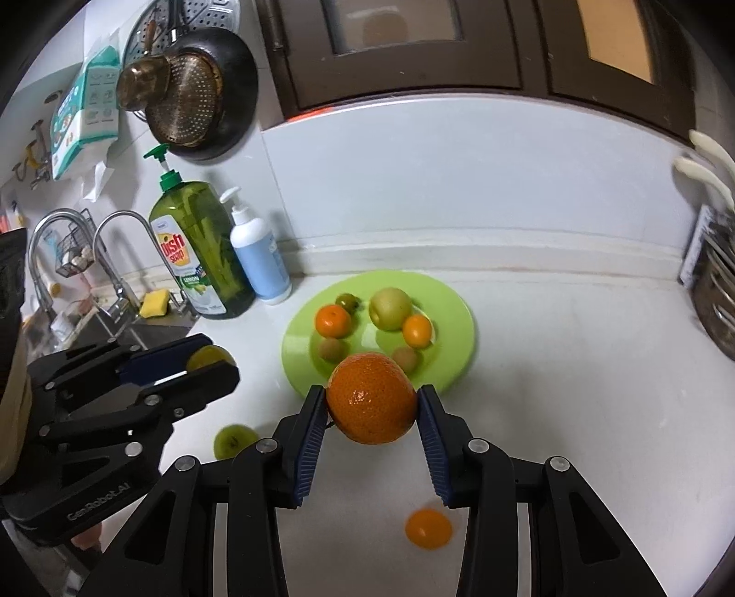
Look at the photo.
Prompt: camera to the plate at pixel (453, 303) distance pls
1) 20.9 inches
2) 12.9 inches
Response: 2) 12.9 inches

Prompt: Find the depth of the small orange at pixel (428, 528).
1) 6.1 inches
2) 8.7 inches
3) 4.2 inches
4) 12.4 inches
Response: 1) 6.1 inches

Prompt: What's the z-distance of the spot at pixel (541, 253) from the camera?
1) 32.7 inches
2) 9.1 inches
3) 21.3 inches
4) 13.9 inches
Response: 4) 13.9 inches

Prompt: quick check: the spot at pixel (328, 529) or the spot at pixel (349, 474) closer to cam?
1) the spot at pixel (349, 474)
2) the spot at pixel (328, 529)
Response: 2) the spot at pixel (328, 529)

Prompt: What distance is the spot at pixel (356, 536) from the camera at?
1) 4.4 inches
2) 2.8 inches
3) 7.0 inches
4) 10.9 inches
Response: 3) 7.0 inches

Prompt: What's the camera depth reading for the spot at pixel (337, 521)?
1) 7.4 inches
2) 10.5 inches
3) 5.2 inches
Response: 1) 7.4 inches

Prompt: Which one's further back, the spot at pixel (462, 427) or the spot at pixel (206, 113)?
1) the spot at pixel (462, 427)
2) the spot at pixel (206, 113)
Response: 2) the spot at pixel (206, 113)

